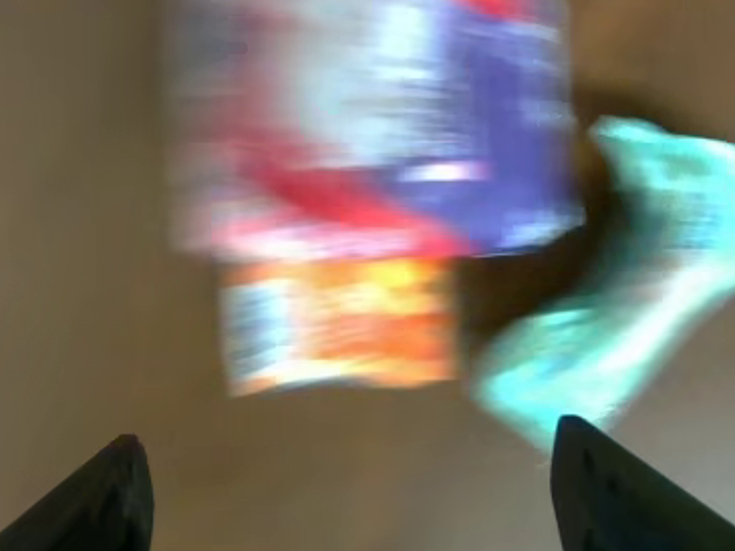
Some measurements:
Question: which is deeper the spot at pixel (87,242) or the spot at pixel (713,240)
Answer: spot at pixel (87,242)

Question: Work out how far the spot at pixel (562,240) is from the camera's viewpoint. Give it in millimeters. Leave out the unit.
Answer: 247

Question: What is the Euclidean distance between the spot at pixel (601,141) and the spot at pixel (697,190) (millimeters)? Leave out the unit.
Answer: 39

